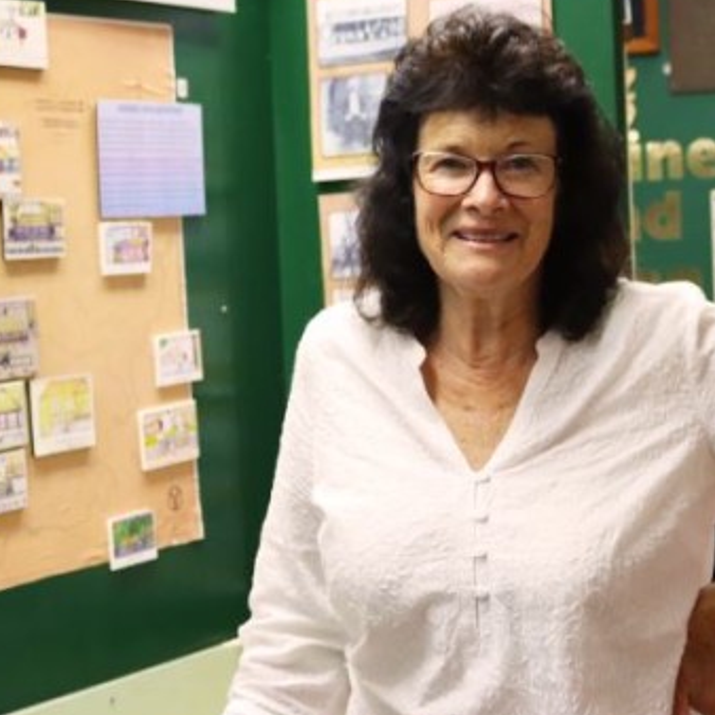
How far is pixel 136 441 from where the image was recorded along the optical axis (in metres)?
2.99

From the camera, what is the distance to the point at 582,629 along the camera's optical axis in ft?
5.34

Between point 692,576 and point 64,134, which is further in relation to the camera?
point 64,134

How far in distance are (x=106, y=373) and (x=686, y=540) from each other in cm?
146

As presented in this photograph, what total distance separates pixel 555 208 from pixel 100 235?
1.29 meters

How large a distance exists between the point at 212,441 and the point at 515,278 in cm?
151

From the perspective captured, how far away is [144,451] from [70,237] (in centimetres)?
40

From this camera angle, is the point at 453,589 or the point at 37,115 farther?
the point at 37,115

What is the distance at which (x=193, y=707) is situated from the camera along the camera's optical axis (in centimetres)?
305

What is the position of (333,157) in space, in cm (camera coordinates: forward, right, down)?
(329, -5, -38)

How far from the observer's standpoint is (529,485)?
167 centimetres

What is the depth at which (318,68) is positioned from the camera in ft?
10.8

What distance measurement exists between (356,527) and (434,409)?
0.15 m

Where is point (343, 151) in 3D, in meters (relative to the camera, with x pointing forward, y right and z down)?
(3.28, -0.03, -0.39)

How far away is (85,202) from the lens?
2882mm

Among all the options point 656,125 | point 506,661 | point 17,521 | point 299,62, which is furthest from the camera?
point 656,125

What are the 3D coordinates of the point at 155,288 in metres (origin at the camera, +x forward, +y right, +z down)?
(3.03, -0.35, -0.12)

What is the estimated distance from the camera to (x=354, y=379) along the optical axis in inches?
71.4

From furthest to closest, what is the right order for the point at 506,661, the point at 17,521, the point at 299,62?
the point at 299,62 > the point at 17,521 > the point at 506,661

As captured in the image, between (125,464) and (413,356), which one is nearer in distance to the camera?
(413,356)

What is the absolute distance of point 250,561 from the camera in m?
3.25

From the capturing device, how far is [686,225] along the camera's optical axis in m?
4.29

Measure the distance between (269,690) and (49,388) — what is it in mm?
1074
